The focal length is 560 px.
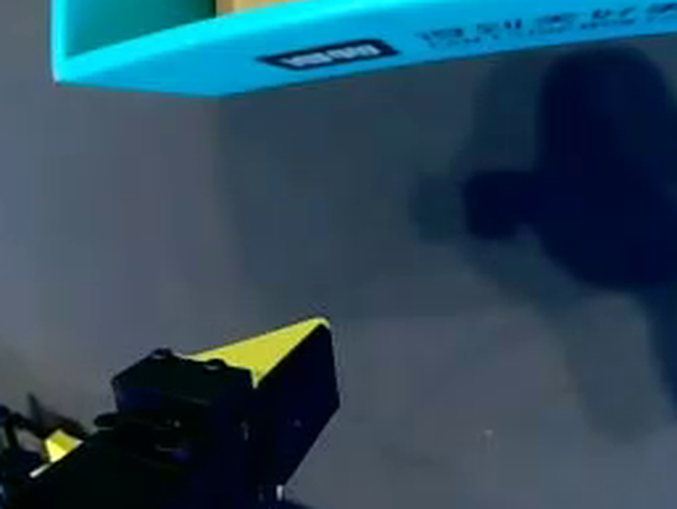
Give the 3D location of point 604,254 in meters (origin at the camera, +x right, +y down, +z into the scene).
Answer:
(0.145, 0.003, 0.283)

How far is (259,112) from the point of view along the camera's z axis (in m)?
0.33

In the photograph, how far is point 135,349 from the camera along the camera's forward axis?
40.5 centimetres

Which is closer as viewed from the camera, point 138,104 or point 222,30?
point 222,30

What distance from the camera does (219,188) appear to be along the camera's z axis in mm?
348

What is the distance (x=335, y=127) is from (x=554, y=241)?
5.49 inches

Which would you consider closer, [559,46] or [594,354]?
[559,46]

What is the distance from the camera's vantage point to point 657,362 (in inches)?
11.34

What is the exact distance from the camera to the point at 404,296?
1.066 ft

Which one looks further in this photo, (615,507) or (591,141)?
(615,507)

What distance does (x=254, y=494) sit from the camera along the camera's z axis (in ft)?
0.29

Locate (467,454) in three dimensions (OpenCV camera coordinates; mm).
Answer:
(74, 132, 339)

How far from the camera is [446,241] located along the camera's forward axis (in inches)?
12.16

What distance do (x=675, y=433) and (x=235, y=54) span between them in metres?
0.33

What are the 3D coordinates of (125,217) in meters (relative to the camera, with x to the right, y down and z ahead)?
(-0.155, -0.018, 0.380)

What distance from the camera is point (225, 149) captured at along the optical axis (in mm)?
341

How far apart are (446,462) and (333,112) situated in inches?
9.07

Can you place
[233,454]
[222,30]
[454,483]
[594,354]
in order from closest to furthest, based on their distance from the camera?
[233,454] → [222,30] → [594,354] → [454,483]

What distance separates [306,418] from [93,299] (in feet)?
1.15

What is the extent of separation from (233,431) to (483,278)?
0.801ft

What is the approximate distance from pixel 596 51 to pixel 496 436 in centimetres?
24.1

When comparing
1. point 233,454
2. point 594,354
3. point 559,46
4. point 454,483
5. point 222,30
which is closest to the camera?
point 233,454

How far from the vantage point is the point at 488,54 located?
0.27 meters
